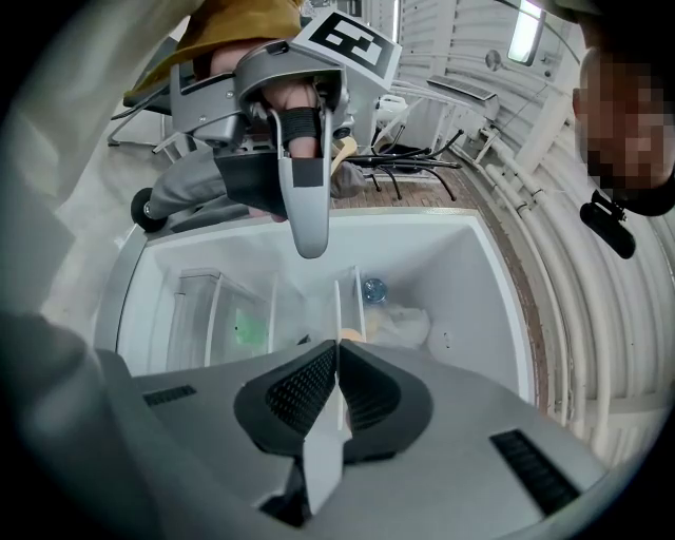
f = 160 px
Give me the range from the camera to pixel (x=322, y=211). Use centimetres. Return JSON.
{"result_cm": 10.6}
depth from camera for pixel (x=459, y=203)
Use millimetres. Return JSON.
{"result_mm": 976}
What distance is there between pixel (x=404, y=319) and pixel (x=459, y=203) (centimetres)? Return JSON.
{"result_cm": 111.6}
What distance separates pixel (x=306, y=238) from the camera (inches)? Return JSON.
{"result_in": 4.6}
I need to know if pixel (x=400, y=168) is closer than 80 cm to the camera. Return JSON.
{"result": true}
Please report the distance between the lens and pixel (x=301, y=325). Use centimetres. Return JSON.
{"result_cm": 58.8}
